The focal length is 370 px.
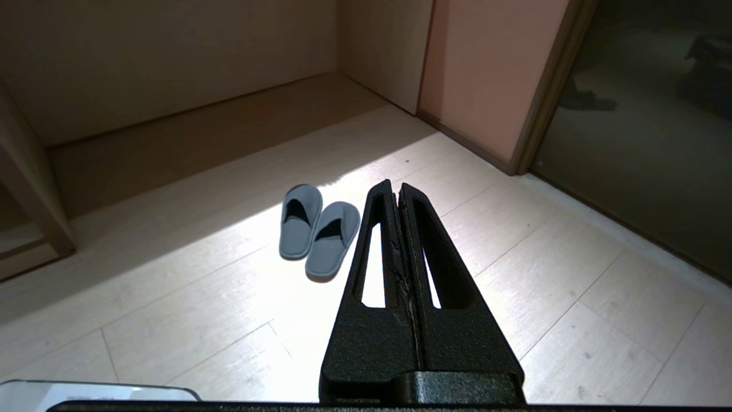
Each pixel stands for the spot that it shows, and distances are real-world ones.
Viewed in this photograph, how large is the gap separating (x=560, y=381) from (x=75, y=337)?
998 millimetres

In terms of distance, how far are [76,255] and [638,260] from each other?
1.454 m

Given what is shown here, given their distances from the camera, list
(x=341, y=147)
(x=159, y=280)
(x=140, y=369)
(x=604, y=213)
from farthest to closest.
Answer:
1. (x=341, y=147)
2. (x=604, y=213)
3. (x=159, y=280)
4. (x=140, y=369)

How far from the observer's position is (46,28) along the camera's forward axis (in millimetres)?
1038

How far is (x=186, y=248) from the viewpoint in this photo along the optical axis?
3.081ft

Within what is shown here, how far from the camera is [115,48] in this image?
116.2 centimetres

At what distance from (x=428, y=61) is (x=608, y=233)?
0.815m

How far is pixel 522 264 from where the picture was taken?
96.5cm

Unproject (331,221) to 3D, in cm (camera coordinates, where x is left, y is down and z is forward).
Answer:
(9.8, 3.7, 98.5)

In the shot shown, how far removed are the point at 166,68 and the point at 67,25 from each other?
11.11 inches

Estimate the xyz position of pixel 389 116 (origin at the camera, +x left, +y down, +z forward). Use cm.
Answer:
(-8.3, -36.2, 147.7)

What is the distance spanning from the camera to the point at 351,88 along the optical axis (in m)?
1.631

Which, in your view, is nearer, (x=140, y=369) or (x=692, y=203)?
(x=140, y=369)

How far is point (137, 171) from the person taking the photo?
1149mm

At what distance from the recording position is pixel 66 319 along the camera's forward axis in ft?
2.560

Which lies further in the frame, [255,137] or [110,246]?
[255,137]

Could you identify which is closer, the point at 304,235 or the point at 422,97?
the point at 304,235

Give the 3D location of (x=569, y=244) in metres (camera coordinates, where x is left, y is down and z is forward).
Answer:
(-0.556, 0.104, 1.022)

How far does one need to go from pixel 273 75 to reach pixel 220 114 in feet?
0.983

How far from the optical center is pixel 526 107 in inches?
43.82

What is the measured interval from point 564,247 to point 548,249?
1.99 inches

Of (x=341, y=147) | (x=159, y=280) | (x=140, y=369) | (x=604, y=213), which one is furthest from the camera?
(x=341, y=147)

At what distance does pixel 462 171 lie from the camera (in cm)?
124.3
